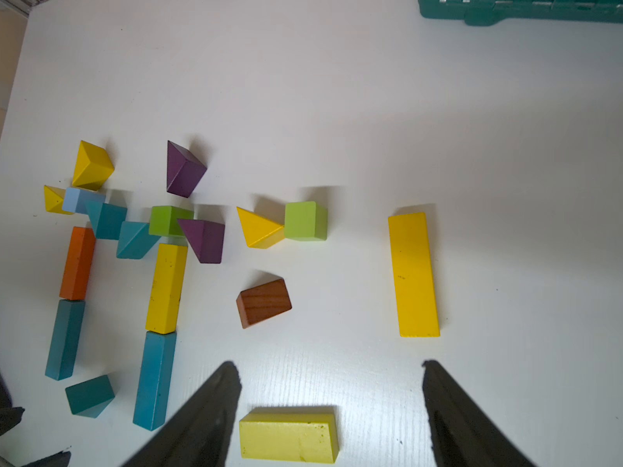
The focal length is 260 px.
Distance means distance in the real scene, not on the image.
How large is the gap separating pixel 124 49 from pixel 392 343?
52.7 cm

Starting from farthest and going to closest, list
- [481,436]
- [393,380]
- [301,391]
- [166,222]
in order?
[166,222] → [301,391] → [393,380] → [481,436]

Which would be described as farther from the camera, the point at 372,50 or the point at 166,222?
the point at 166,222

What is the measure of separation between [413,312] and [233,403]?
0.151 m

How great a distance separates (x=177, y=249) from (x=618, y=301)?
38.6 centimetres

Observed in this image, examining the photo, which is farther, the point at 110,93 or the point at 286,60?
the point at 110,93

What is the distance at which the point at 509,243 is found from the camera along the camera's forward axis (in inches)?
7.70

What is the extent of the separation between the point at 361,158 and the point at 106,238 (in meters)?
0.330

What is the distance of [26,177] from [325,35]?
0.528 m

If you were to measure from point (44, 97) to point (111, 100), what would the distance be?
0.576 ft

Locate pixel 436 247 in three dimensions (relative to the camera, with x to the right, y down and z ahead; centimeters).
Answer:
(10.6, 1.1, 21.5)

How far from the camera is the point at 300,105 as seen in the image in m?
0.280

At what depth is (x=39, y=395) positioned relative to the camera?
0.373 meters

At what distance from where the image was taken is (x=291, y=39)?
295 mm

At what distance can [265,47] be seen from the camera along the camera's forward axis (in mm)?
307

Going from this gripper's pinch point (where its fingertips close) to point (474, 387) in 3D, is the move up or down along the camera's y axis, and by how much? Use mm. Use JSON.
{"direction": "down", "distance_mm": 60}

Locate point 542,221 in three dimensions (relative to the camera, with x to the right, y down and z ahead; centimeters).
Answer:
(17.6, -0.9, 18.9)

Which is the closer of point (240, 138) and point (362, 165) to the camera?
point (362, 165)

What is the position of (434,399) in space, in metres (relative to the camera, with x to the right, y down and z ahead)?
(0.042, 0.052, 0.087)

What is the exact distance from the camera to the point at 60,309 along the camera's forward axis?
0.363 m

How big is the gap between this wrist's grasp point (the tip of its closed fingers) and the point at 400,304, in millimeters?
129

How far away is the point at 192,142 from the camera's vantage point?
33.2cm

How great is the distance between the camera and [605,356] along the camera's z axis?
0.168 meters

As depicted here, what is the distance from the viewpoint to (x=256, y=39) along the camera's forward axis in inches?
12.36

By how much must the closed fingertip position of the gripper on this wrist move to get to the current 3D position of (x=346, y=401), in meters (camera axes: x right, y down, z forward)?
(0.025, 0.086, 0.132)

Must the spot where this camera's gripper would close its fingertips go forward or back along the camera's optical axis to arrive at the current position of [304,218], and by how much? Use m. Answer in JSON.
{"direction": "forward", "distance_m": 0.133}

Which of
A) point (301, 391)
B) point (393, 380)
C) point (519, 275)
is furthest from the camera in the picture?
point (301, 391)
